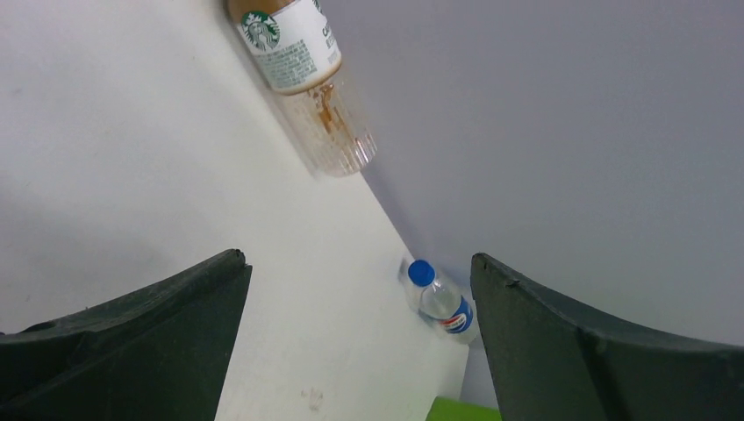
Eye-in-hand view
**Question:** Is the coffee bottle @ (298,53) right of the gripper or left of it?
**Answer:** Left

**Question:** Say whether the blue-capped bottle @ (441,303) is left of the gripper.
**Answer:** No

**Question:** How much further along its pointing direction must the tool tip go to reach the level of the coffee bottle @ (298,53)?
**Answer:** Around 0.137 m

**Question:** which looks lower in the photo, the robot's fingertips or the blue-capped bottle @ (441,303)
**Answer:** The blue-capped bottle @ (441,303)

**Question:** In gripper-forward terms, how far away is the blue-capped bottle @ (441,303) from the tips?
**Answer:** Around 0.146 m

